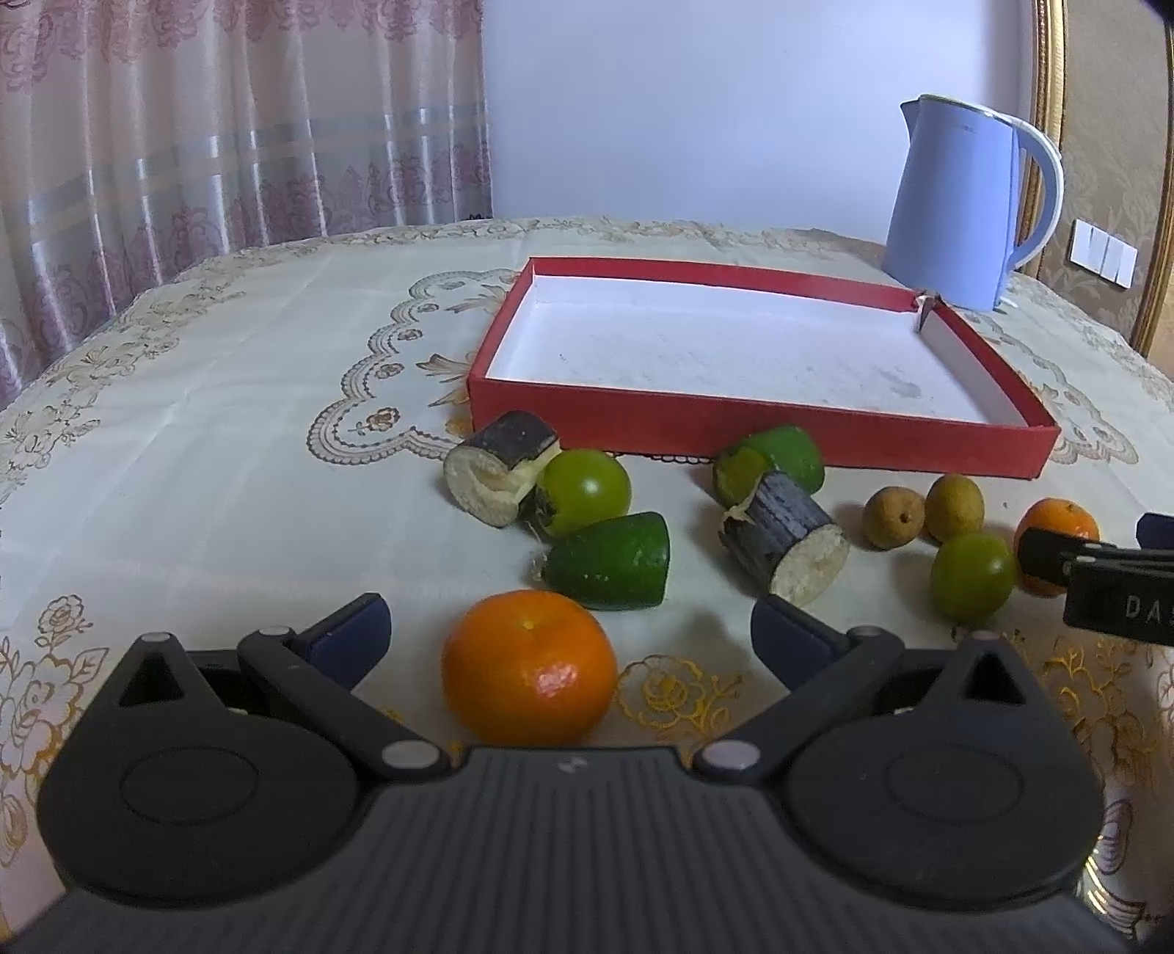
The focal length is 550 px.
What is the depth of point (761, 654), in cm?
12.4
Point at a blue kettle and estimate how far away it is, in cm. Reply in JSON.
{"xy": [955, 213], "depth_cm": 41.4}
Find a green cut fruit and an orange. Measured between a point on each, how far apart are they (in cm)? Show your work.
Green cut fruit: at (613, 564), depth ≈ 15.8 cm
Orange: at (527, 664), depth ≈ 11.7 cm
Difference across the image ≈ 2.7 cm
Depth difference = 15.8 − 11.7 = 4.1 cm
Total distance = √(difference across the image² + depth difference²) = √(2.7² + 4.1²) = 4.9 cm
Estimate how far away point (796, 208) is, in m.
0.99
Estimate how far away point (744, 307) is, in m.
0.36
